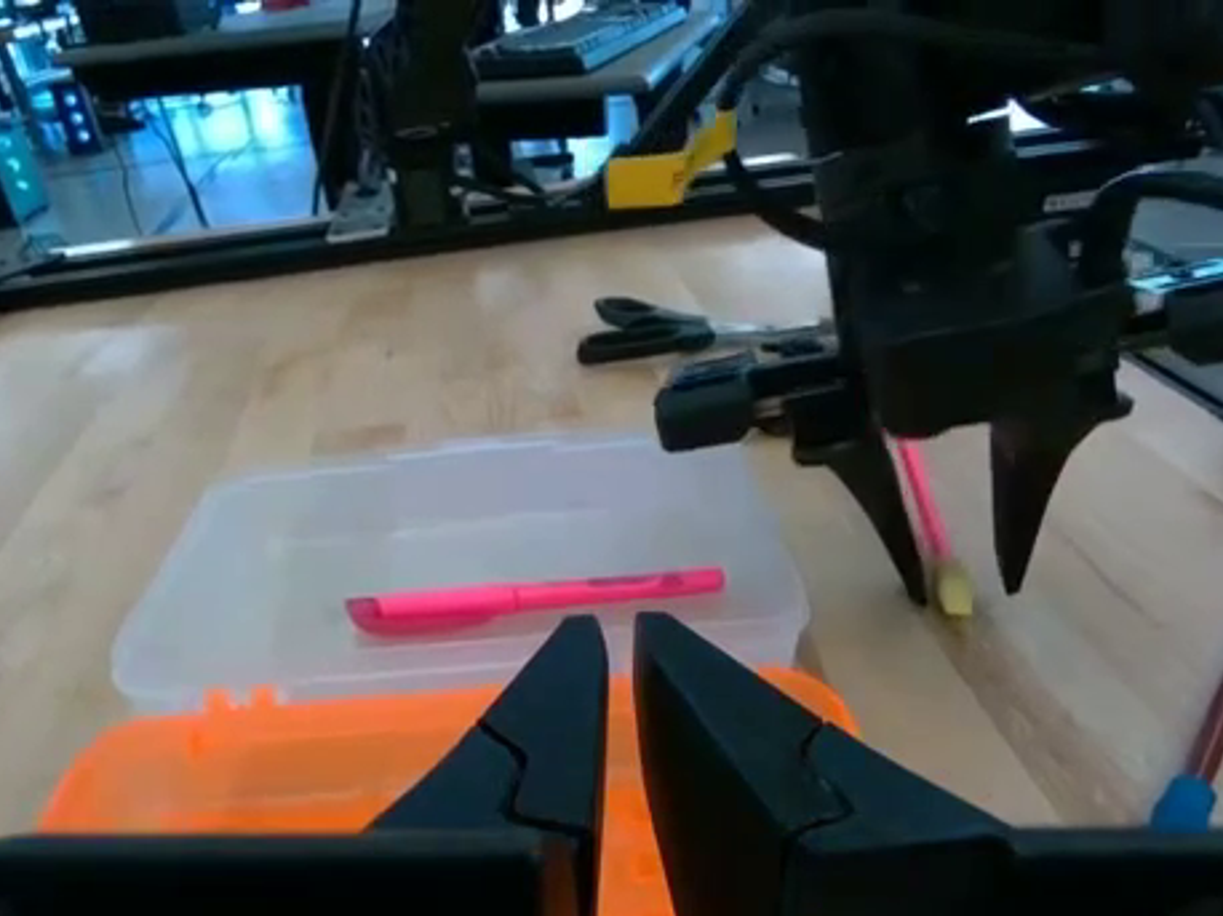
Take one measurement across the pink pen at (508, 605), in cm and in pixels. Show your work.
True size ≈ 13.3 cm
Endpoints: (351, 619), (721, 587)
Size in the image = √((721 − 351)² + (619 − 587)²) = 371 px
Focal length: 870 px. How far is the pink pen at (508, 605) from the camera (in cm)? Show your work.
Depth = focal length × true size / size in the image = 870 × 13.3 / 371 = 31.2 cm
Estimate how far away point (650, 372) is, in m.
0.480
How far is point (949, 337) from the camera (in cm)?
21.8
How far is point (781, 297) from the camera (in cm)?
55.1
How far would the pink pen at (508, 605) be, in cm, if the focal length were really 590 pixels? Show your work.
Depth = focal length × true size / size in the image = 590 × 13.3 / 371 = 21.2 cm
